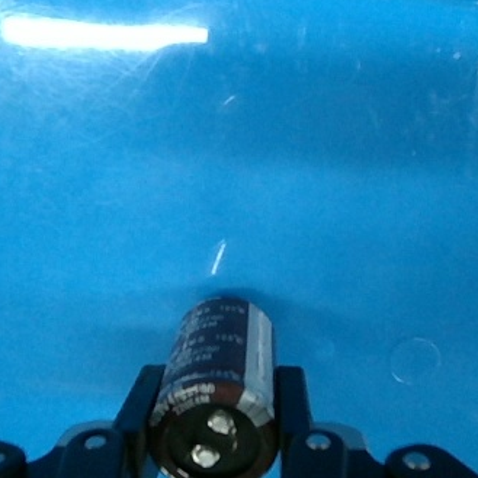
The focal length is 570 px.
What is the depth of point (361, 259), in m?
0.17
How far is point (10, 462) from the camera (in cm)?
10.9
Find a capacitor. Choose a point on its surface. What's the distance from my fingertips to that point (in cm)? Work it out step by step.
Where the fingertips would meet: pixel (220, 419), depth ≈ 16.4 cm
Capacitor: pixel (211, 424), depth ≈ 12.6 cm
Forward = object depth − fingertip depth = 12.6 − 16.4 = -3.8 cm
Right of the fingertips ≈ 0.0 cm
Down from the fingertips ≈ -1.3 cm
Straight-line distance = √(forward² + right² + down²) = √((-3.8)² + 0.0² + (-1.3)²) = 4.0 cm
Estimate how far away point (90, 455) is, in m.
0.11
